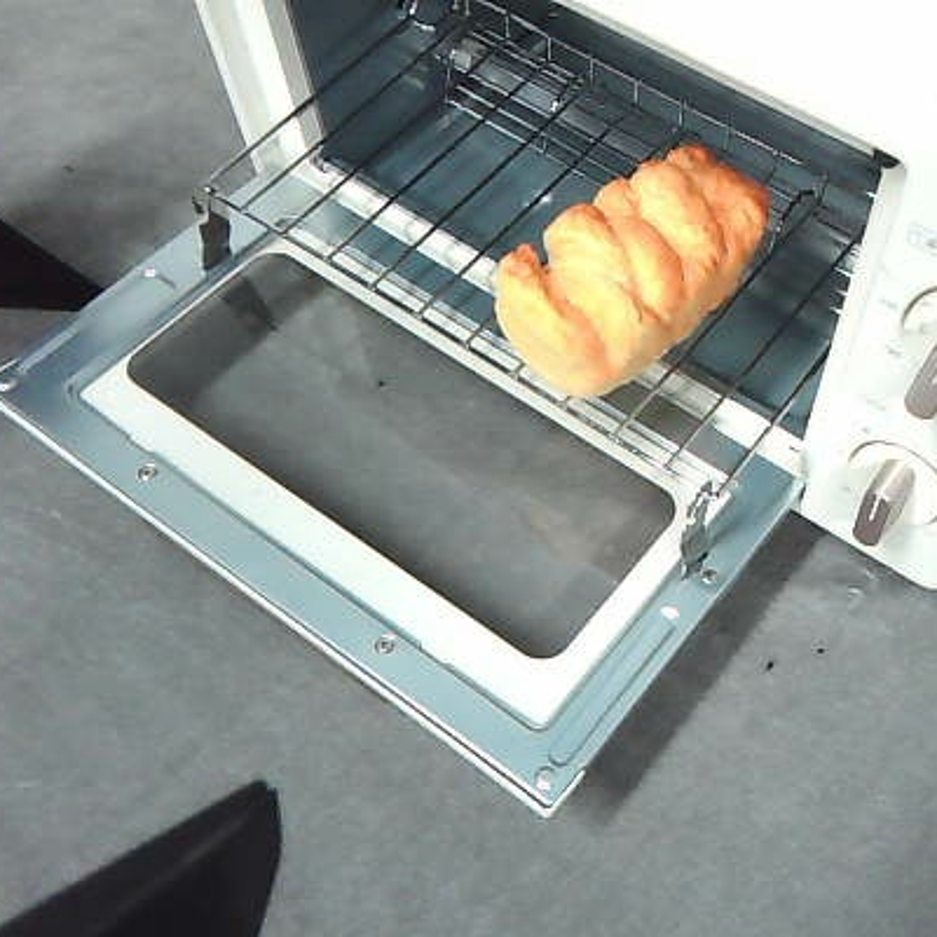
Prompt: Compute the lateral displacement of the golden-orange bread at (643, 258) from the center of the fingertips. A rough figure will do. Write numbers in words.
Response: Right by seven millimetres

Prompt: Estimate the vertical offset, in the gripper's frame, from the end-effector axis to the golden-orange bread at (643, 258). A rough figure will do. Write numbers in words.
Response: Up by thirty-seven millimetres

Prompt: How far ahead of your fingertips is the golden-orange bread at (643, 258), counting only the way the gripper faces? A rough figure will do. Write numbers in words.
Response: Two hundred seventy-one millimetres

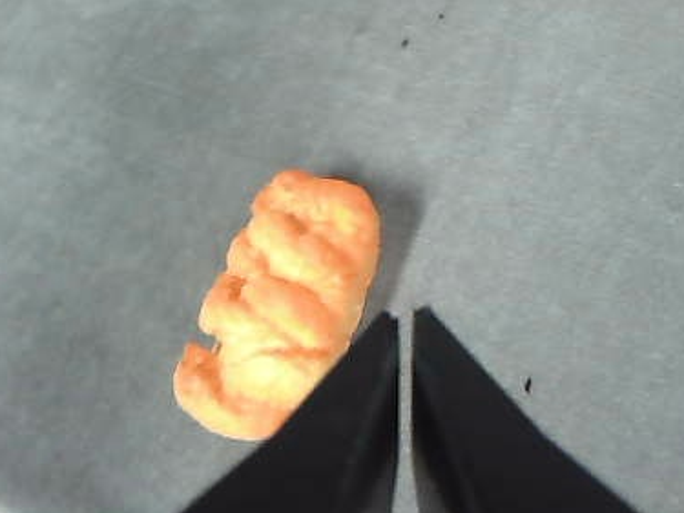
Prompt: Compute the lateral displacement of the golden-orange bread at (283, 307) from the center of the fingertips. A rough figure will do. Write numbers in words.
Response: Left by forty-five millimetres

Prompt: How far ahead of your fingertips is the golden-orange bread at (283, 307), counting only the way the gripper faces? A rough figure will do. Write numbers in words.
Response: One hundred sixty-four millimetres

